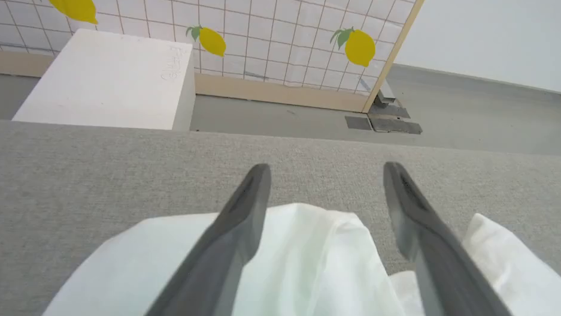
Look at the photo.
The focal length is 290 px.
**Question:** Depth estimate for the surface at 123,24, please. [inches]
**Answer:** 24.0 inches

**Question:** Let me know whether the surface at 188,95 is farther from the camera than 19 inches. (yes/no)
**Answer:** Yes

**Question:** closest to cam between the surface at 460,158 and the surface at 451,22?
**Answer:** The surface at 460,158

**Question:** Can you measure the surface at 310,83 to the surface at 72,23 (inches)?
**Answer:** 19.9 inches

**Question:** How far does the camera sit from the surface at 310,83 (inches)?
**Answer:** 29.3 inches

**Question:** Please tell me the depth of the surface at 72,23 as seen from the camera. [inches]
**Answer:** 23.7 inches

